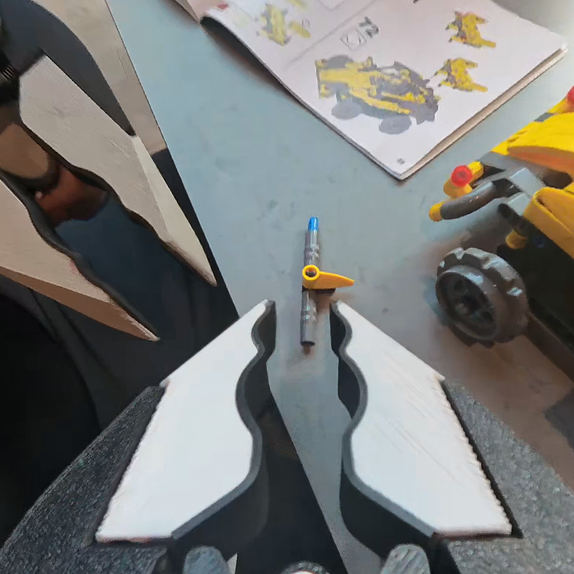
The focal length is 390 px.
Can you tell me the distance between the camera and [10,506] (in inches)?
7.17

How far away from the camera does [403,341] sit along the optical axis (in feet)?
0.537

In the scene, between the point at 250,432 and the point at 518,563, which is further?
the point at 250,432

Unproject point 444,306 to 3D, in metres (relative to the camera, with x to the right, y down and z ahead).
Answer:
(0.066, 0.010, 0.158)

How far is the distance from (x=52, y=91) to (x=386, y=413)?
170mm

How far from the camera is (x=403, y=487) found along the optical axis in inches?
2.52

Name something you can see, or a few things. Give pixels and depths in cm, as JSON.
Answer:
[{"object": "axle", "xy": [309, 283], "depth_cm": 16.9}]

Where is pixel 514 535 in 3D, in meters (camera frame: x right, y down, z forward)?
(0.037, 0.041, 0.055)

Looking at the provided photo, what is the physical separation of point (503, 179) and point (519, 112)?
8.8 centimetres

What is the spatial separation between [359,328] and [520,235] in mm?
78

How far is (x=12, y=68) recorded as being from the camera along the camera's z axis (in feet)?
0.551

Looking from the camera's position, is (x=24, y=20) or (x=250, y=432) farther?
(x=24, y=20)

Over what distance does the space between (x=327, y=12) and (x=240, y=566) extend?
1.031 feet

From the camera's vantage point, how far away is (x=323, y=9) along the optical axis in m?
0.258

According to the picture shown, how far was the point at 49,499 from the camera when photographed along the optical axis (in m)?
0.065

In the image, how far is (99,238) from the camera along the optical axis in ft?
1.165

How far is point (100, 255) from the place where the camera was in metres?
0.346

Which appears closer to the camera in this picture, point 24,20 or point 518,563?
point 518,563
